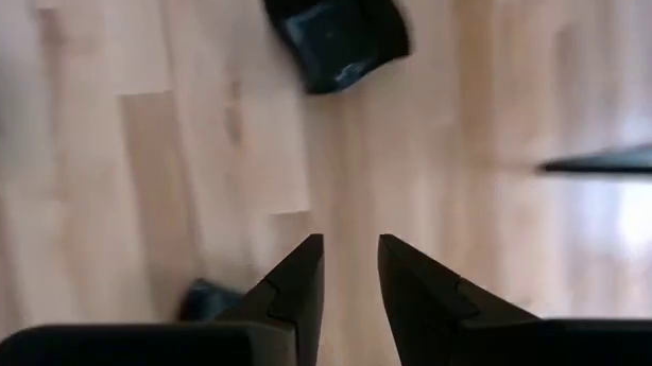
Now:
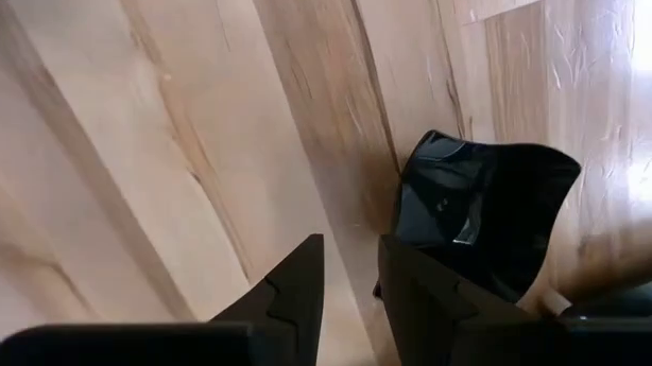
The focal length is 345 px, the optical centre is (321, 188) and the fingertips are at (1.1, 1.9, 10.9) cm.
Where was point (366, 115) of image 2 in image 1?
[191, 253]
